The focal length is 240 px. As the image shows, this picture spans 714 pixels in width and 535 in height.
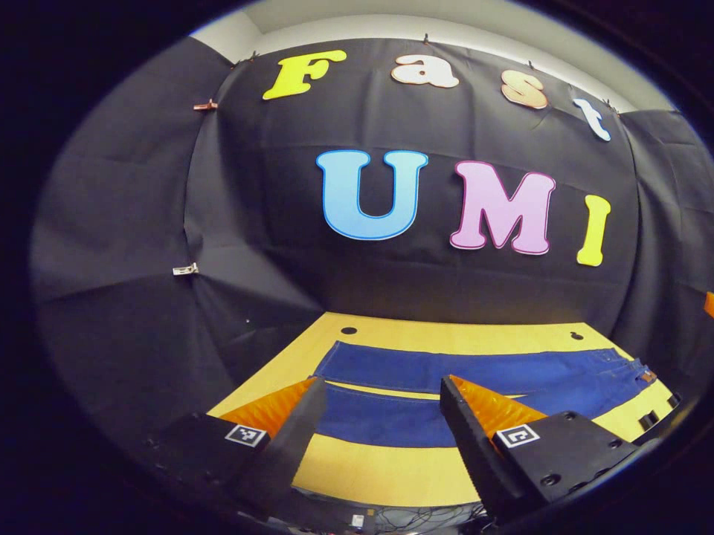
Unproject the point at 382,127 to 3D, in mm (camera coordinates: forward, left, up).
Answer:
(592, -63, 474)

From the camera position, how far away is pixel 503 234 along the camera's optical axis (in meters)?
0.611

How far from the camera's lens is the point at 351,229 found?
711 millimetres

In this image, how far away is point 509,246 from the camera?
62.3 centimetres

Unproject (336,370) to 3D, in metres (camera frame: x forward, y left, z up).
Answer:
(0.530, 0.056, -0.283)

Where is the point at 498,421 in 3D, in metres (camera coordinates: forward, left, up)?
(0.074, -0.064, -0.084)

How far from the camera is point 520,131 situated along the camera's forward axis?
1.613ft

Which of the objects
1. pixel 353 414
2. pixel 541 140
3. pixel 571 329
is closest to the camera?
pixel 353 414

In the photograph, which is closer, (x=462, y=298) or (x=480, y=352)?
(x=480, y=352)

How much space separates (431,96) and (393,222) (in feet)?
1.616

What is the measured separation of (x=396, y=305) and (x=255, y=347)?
1.811ft

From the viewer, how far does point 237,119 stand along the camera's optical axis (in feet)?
2.045

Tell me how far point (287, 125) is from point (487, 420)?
0.875 metres

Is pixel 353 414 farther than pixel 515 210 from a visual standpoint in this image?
No

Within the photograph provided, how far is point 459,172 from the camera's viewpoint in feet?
1.935

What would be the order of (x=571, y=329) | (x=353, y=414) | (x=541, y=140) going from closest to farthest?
(x=353, y=414)
(x=541, y=140)
(x=571, y=329)

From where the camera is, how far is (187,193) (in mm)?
626

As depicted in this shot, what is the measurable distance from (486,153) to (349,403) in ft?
2.664

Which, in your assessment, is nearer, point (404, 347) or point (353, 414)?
point (353, 414)

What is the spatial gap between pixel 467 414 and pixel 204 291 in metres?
0.812

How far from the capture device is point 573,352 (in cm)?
47.8

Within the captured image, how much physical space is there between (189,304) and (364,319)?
0.631 m

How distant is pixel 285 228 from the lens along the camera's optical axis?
2.488 ft
